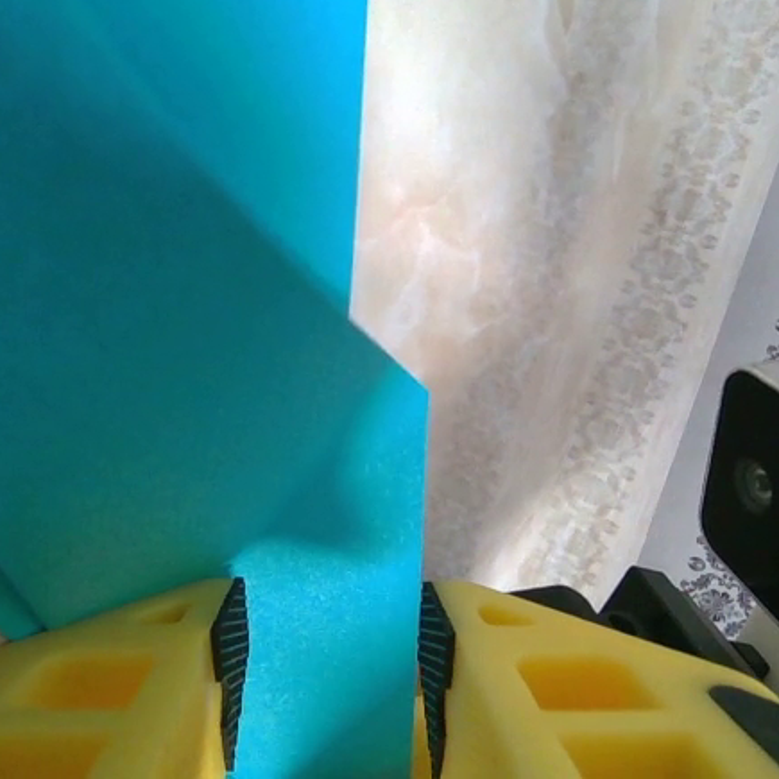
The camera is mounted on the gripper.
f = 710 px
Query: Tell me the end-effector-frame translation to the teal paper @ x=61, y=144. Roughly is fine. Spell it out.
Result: Two centimetres left, six centimetres up, one centimetre back.
